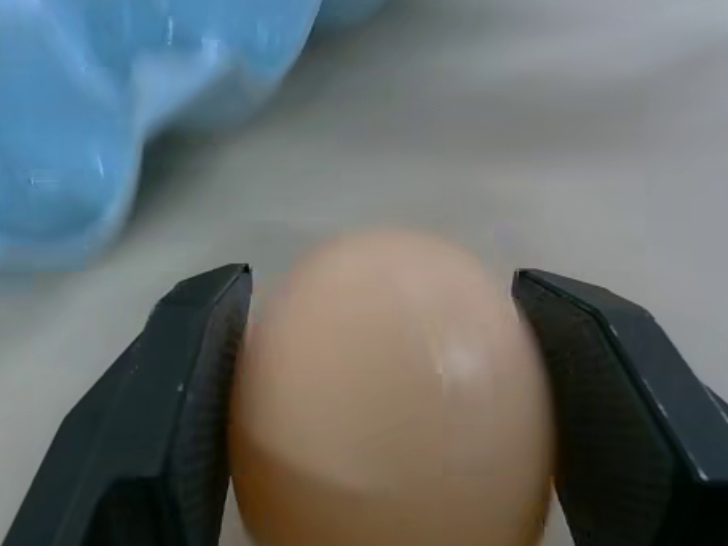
In the real scene, the point at (225,455) and the point at (80,88) are separated by 7 cm, point to point.
In the real scene, the point at (248,71) and the point at (200,396) are separated by 8 cm, point to point.
In the real scene, the point at (256,497) and the point at (454,308) are separated by 3 cm, point to point.
The point at (256,497) has a depth from the camera of 7 cm.
In this image, the depth of the point at (454,308) is roughly 8 cm.
The point at (241,457) is at a depth of 8 cm.
Along the camera's viewing axis, the point at (200,396) is 7 cm out.
The point at (248,71) is farther from the camera than the point at (225,455) by 5 cm.
